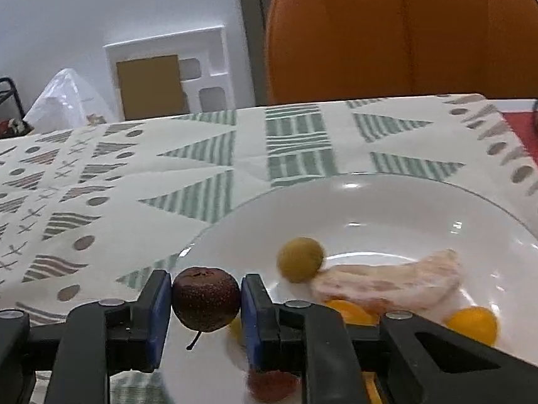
In a per-half count of items, which half's total, left or right, does the white plate at (x=364, y=219) not add to?
(a) left
(b) right
a
A hand sweeping in sideways from the right side of the frame would come level with which one first, the small yellow fruit at (x=476, y=321) or the small dark brown fruit at (x=203, y=295)?
(a) the small yellow fruit
(b) the small dark brown fruit
a
From which side of the photo should a sideways-moving cover start so that the small yellow fruit at (x=476, y=321) stays visible longer than the small dark brown fruit at (x=203, y=295), right or left?
(a) right
(b) left
b
In the OpenGL convention, where the camera looks down the negative z axis, which object has the more negative z value, the small dark brown fruit at (x=203, y=295) or the small yellow fruit at (x=476, y=321)?
(a) the small dark brown fruit
(b) the small yellow fruit
b
